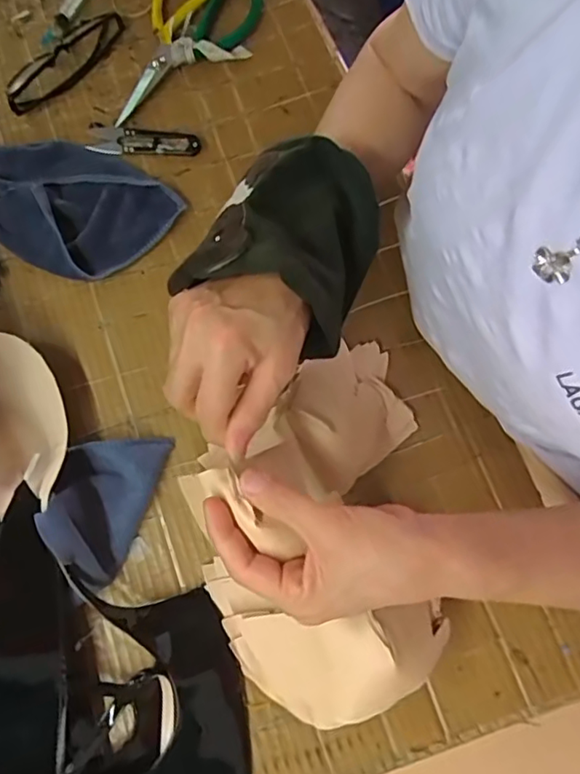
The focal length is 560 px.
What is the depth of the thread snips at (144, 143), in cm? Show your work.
Edge pixels: (86, 145), (199, 153)
Actual span: about 10.1 cm
Span in pixels = sqrt((199 - 86)^2 + (153 - 145)^2) = 113 px
Distance from the camera = focal length * actual span / span in pixels = 560 * 10.1 / 113 = 50.1 cm
